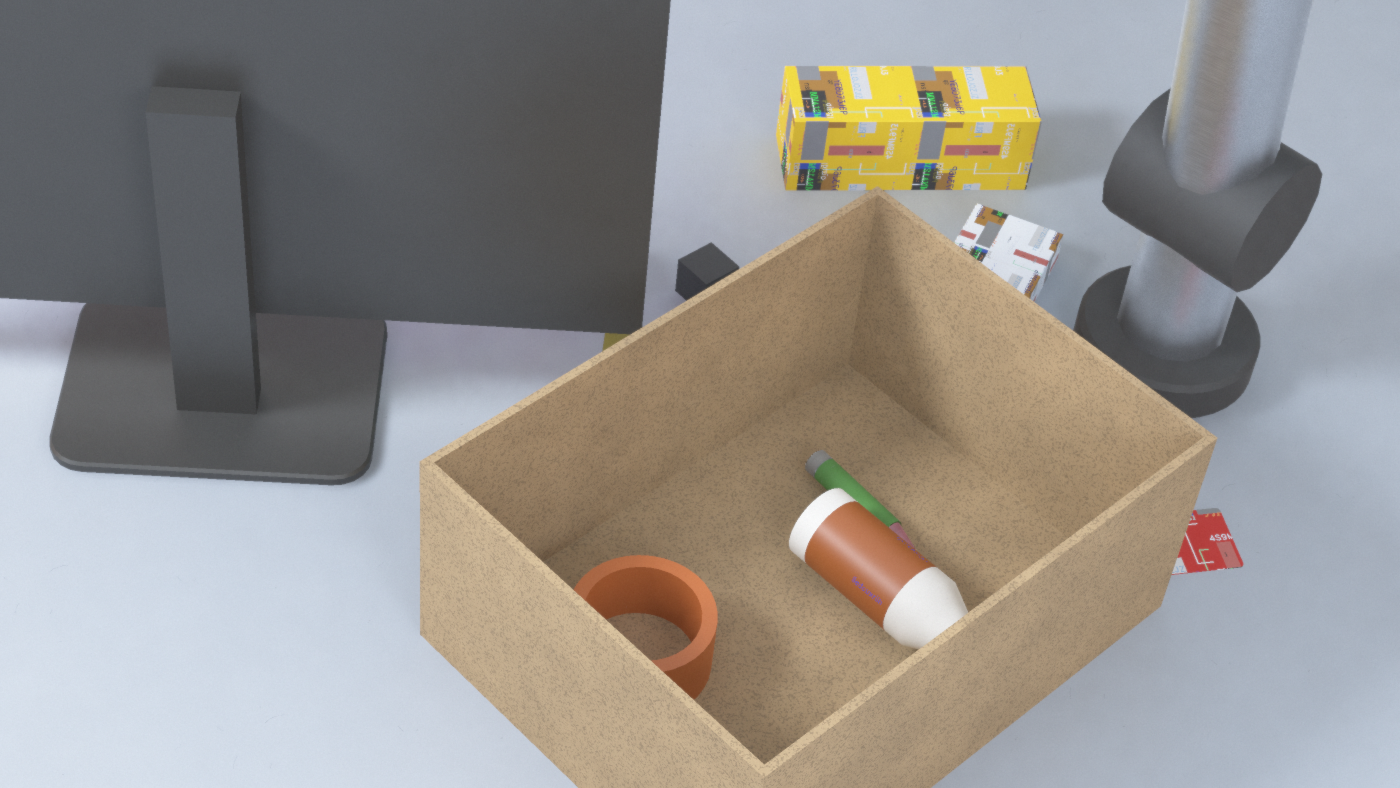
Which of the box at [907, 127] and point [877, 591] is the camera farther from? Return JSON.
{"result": "box at [907, 127]"}

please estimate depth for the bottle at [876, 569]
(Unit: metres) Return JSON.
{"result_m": 1.65}

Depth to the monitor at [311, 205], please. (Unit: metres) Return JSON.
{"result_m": 1.65}

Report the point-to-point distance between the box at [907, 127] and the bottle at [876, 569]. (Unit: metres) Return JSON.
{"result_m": 0.43}

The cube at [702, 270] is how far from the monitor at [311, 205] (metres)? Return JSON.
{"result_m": 0.33}

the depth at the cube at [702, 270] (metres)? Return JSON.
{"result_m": 1.86}

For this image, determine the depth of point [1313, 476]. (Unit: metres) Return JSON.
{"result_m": 1.81}

